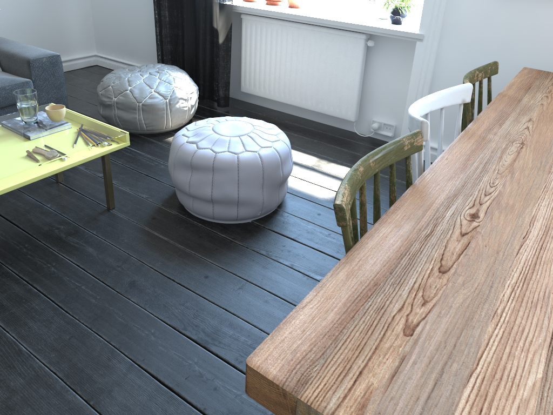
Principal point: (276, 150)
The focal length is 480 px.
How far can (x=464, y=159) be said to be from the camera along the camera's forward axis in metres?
1.31

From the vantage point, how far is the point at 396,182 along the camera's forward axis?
2704 millimetres

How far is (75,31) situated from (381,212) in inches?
134

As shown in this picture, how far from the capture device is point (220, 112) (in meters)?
3.61

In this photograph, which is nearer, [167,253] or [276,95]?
[167,253]

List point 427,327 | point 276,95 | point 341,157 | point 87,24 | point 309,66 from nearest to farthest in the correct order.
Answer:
point 427,327 → point 341,157 → point 309,66 → point 276,95 → point 87,24

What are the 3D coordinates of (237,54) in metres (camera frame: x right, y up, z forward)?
(-0.30, 0.76, 3.75)

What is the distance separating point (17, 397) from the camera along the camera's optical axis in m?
1.38

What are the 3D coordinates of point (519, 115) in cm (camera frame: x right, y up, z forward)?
(85, 12, 167)

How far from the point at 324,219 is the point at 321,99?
1237mm

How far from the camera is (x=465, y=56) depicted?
2675mm

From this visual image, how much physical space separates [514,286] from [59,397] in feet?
4.20

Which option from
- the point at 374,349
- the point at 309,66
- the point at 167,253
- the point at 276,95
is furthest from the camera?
the point at 276,95

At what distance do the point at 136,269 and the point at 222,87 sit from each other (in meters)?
1.92

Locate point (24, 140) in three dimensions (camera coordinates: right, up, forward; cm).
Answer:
(-567, 22, 1069)

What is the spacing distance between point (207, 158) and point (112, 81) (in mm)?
1329

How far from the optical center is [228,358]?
5.05ft

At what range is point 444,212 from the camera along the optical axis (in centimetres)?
105

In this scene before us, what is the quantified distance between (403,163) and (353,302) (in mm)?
2267

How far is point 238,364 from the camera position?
1521 millimetres

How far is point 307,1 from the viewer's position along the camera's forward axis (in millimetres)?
3668

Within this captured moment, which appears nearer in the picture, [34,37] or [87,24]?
[34,37]

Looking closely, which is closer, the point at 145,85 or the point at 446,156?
the point at 446,156
